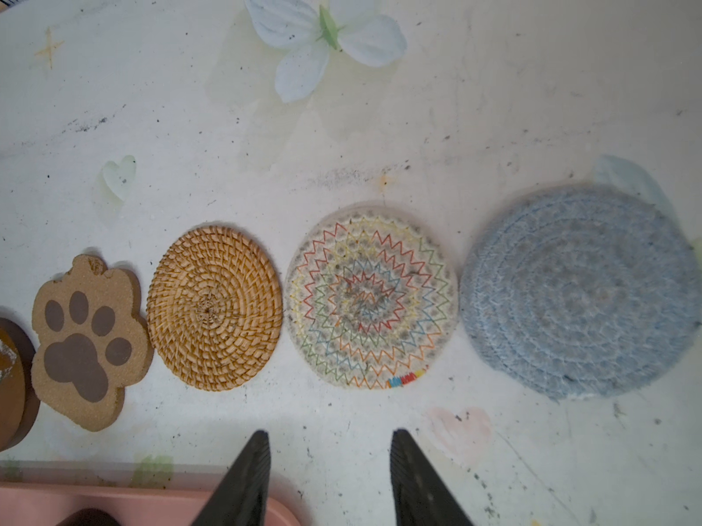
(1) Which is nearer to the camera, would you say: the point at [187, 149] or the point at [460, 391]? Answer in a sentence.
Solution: The point at [460, 391] is nearer the lens.
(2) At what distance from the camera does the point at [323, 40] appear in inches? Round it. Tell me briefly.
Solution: Around 8 inches.
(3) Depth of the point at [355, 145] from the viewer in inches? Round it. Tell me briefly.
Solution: Maybe 8 inches.
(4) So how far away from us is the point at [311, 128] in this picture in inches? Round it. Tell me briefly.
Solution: 8 inches or so.
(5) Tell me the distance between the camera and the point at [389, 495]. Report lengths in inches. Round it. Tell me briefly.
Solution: 7 inches from the camera.
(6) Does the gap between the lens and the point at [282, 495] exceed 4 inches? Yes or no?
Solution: Yes.
